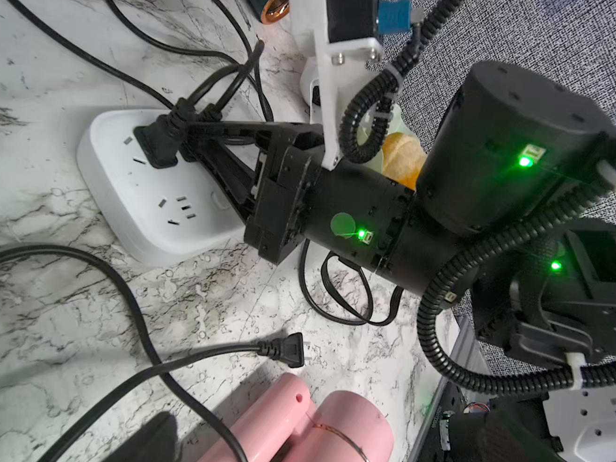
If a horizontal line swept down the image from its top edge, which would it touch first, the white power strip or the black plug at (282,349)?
the white power strip
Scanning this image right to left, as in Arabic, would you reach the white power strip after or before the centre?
after
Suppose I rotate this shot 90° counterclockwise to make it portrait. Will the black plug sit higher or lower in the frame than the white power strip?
higher
